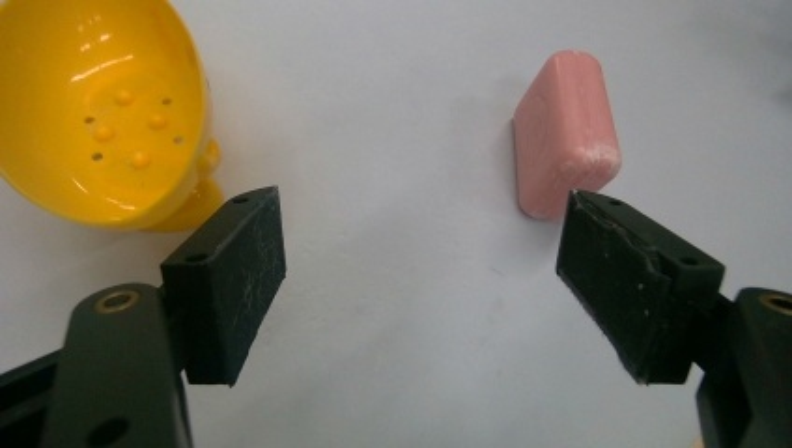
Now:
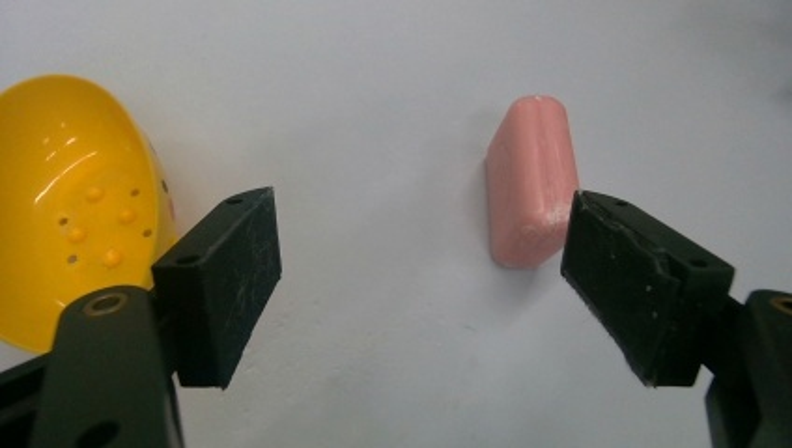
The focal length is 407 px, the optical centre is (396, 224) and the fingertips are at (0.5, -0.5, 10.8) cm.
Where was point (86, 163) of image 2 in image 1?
[118, 66]
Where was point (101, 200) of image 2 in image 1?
[131, 104]
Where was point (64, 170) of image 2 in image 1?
[95, 67]
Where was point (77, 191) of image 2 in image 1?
[106, 92]
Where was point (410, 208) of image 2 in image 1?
[438, 155]
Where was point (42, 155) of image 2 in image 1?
[76, 44]
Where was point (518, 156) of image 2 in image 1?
[557, 100]
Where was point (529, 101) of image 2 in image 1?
[567, 55]
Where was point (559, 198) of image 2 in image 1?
[598, 138]
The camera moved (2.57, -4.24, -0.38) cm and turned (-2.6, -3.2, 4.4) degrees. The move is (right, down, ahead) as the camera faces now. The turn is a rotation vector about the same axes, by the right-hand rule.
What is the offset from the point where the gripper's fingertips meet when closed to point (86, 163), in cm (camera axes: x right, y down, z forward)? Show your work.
Same point in image 1: (118, 66)
Lens distortion: small
Without the rotation = (118, 66) rotated by (2.6, 3.2, -4.4) degrees = (134, 71)
Parallax in y = 71 - 163 = -92 px
Pixels from centre = 71 - 224 = -153 px
Depth = (focal length * move down - pixels from centre * move ahead) / parallax = (407 * (-4.24) - (-153) * (-0.38)) / (-92) = (-1725.68 - 58.14) / (-92) = -1783.82 / (-92) = 19.4 cm
Right of the camera ~ -14.9 cm
Down from the camera ~ -3.0 cm
Offset = (right, down, depth) - fingertips = (-14.9, -3.0, 19.4) - (0.5, -0.5, 10.8) = (-15.4, -2.5, 8.6) cm
Would the fingertips close on that exact spot? no
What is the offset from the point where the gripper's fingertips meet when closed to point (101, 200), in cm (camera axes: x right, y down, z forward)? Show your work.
Same point in image 1: (131, 104)
Lens distortion: small
Without the rotation = (131, 104) rotated by (2.6, 3.2, -4.4) degrees = (150, 108)
Parallax in y = 108 - 200 = -92 px
Pixels from centre = 108 - 224 = -116 px
Depth = (focal length * move down - pixels from centre * move ahead) / parallax = (407 * (-4.24) - (-116) * (-0.38)) / (-92) = (-1725.68 - 44.08) / (-92) = -1769.76 / (-92) = 19.2 cm
Right of the camera ~ -14.1 cm
Down from the camera ~ -1.1 cm
Offset = (right, down, depth) - fingertips = (-14.1, -1.1, 19.2) - (0.5, -0.5, 10.8) = (-14.6, -0.6, 8.4) cm
Would the fingertips close on that exact spot? no
